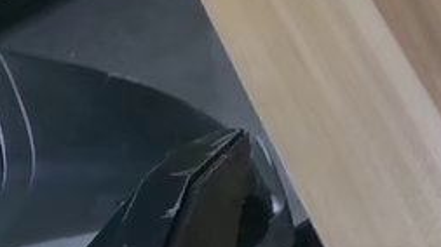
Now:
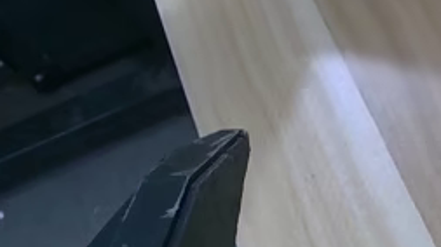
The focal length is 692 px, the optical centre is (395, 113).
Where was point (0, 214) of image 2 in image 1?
out of view
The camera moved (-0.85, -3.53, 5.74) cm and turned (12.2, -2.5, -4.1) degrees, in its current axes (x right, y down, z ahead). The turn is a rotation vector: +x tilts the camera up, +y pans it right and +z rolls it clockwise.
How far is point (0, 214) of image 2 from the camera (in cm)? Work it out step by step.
Match in image 1: out of view, so can't triangulate
Depth: about 87.8 cm
